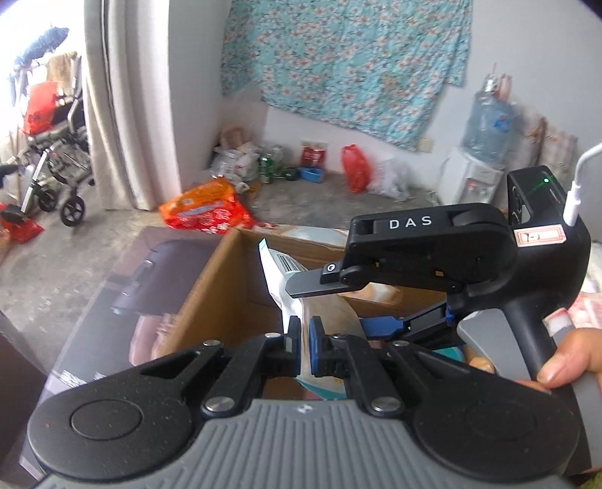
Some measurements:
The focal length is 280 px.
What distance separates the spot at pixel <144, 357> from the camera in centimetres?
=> 31.6
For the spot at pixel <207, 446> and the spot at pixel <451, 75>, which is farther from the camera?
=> spot at pixel <451, 75>
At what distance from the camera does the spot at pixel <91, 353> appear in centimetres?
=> 29.9
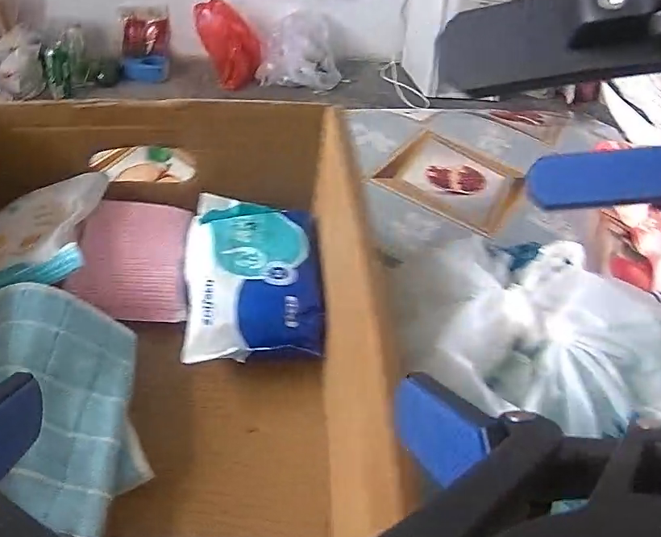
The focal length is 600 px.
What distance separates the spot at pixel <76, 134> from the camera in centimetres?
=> 41.5
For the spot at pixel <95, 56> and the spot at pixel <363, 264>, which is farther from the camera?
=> spot at pixel <95, 56>
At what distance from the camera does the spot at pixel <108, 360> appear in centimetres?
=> 32.8
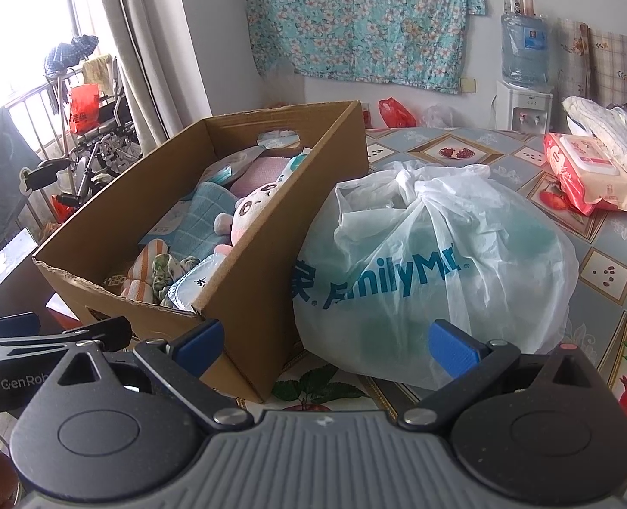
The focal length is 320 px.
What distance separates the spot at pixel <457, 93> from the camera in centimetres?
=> 152.1
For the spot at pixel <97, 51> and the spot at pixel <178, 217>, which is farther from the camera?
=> spot at pixel <97, 51>
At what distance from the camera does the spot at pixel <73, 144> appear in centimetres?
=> 168.6
